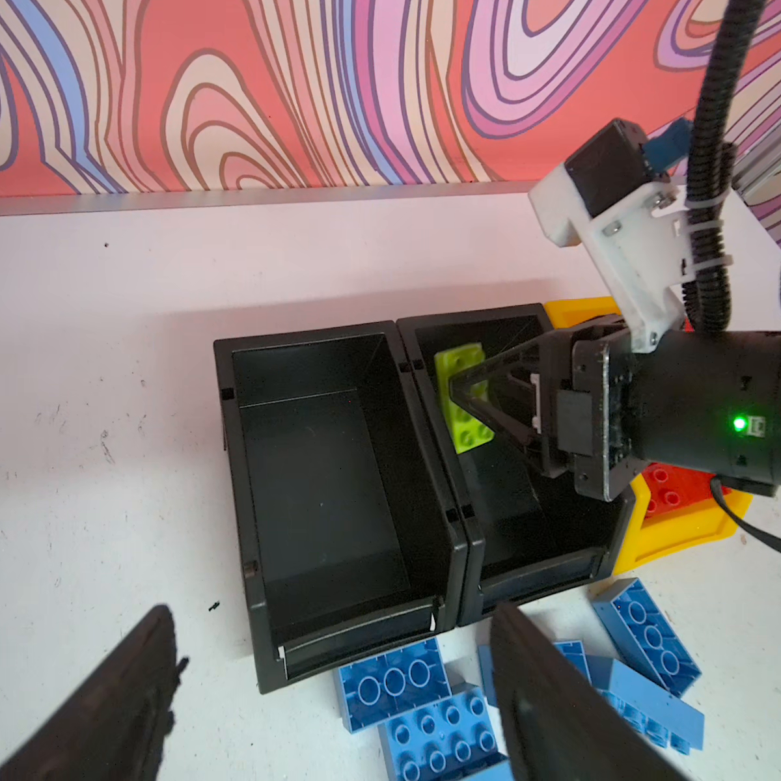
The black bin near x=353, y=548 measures 4.7 inches across.
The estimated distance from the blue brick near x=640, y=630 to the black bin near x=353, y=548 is 8.0 inches.
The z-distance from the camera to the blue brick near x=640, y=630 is 11.9 inches.
